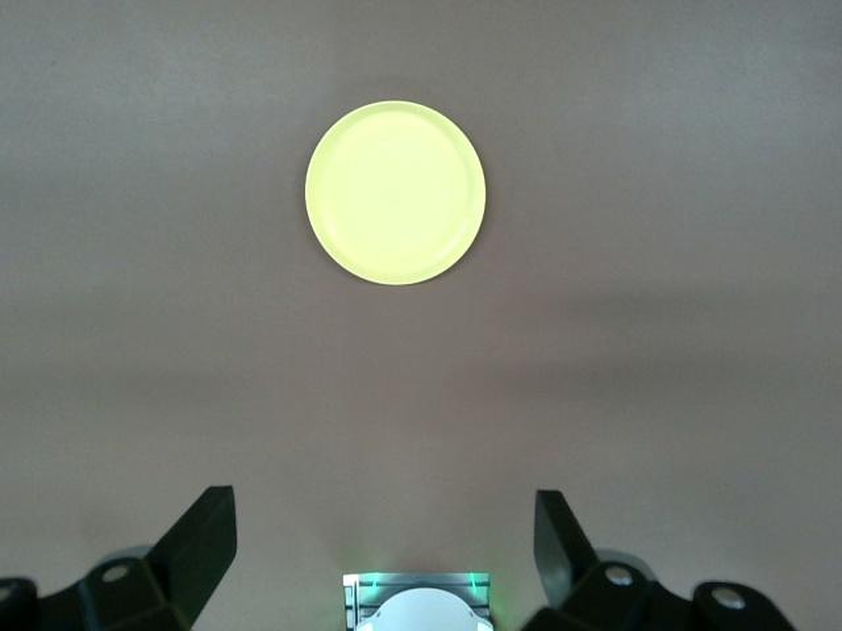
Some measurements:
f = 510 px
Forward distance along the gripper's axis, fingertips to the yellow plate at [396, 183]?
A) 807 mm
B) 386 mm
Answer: B) 386 mm
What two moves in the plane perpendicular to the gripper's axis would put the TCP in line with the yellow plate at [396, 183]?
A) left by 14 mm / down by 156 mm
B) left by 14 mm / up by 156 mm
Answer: B) left by 14 mm / up by 156 mm
